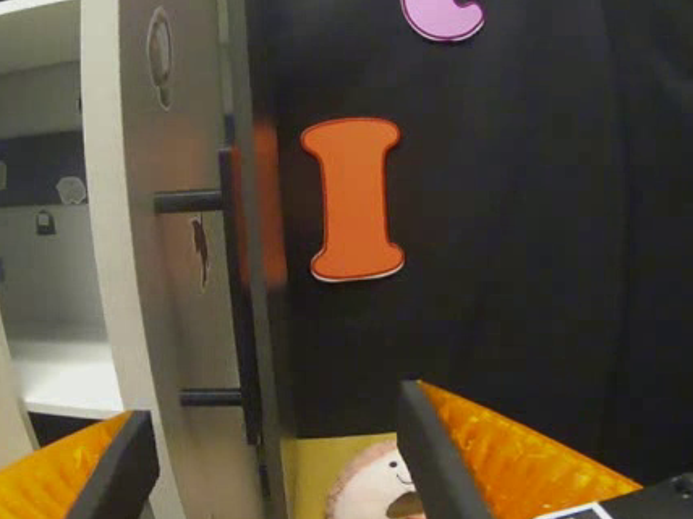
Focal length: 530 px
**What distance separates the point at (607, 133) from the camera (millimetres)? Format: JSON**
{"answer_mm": 869}

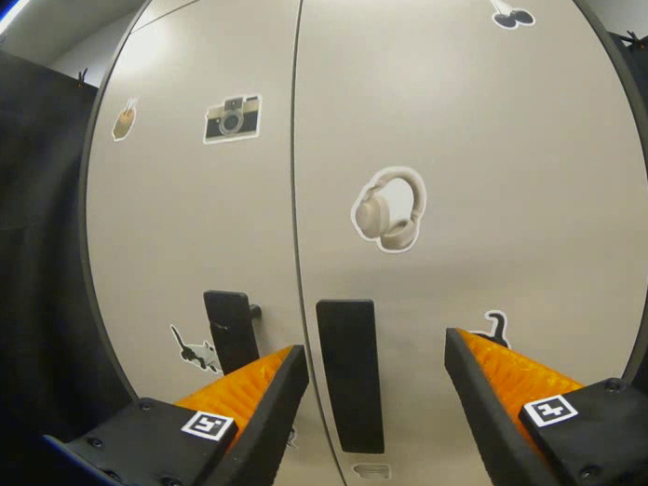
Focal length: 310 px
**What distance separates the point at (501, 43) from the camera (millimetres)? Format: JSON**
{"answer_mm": 139}

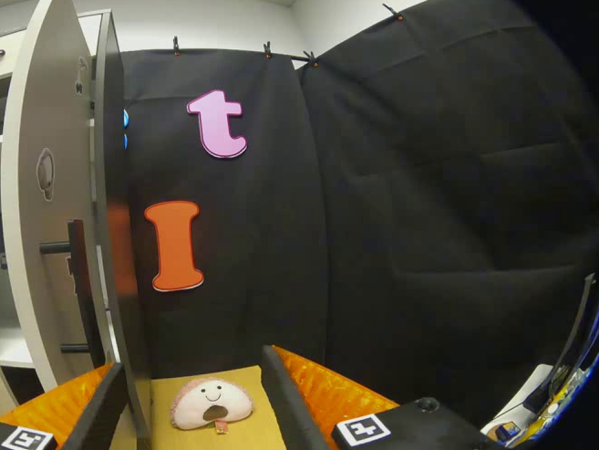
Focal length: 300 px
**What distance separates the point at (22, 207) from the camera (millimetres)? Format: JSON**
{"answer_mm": 132}

